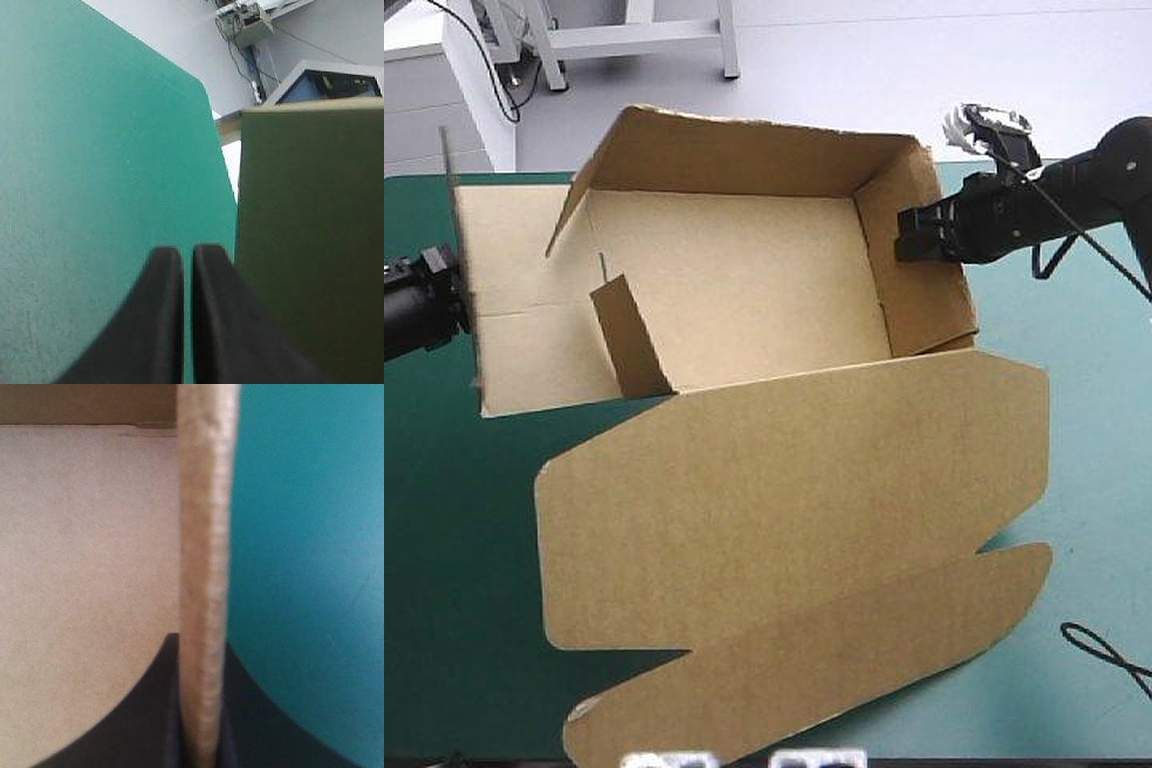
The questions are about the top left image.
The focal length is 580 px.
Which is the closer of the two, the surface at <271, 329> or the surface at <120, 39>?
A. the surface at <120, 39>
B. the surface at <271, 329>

B

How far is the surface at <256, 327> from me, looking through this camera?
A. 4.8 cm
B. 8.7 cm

B

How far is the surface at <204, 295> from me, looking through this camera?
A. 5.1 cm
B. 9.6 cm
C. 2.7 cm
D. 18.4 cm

B

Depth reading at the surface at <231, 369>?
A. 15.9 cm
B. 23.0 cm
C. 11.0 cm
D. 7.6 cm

D

